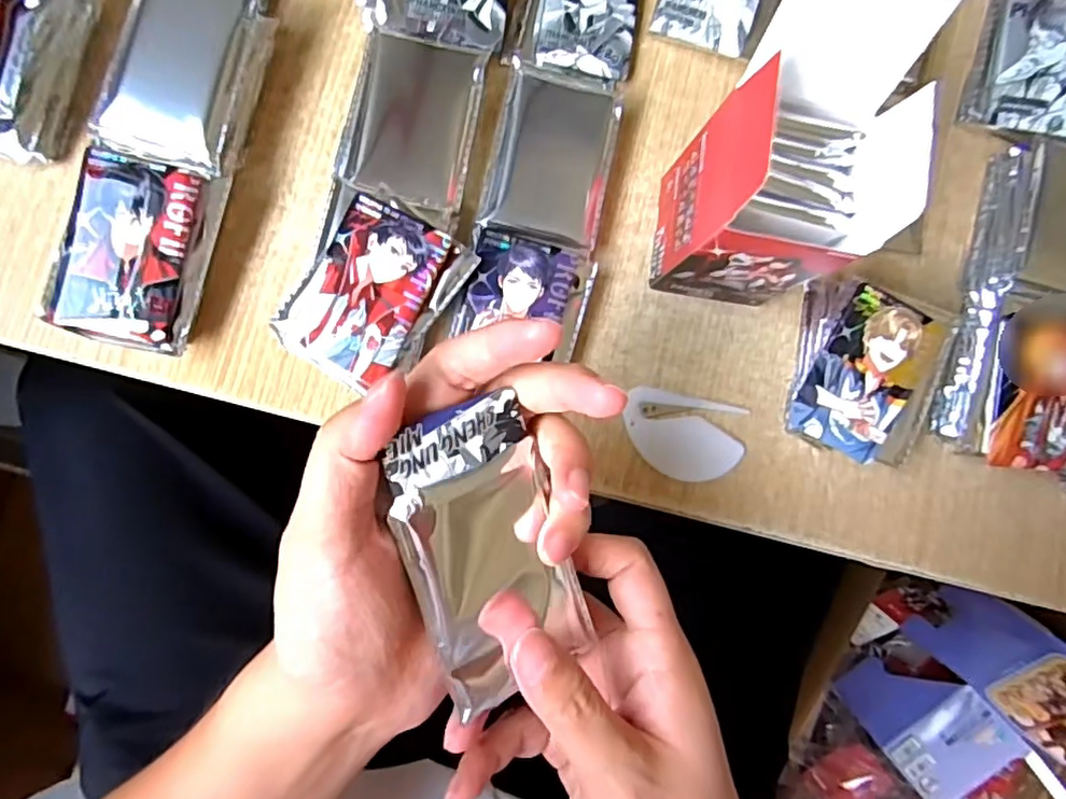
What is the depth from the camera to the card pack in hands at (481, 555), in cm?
25.0
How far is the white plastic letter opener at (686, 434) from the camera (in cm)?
36.5
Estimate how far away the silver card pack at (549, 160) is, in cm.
36.0
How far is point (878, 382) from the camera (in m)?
0.34
